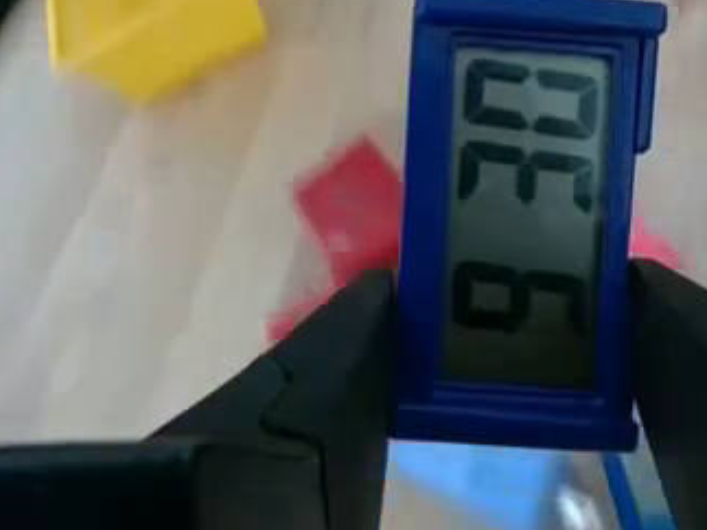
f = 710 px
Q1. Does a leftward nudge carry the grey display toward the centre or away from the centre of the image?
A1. toward the centre

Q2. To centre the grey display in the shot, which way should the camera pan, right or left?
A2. right

